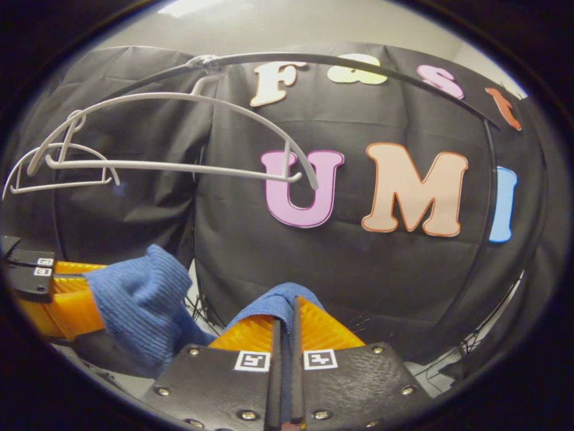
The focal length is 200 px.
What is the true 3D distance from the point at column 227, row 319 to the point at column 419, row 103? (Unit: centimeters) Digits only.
136.0
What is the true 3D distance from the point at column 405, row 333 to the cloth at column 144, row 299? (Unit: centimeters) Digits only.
81.7
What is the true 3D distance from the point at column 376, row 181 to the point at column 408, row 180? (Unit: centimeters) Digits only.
10.1
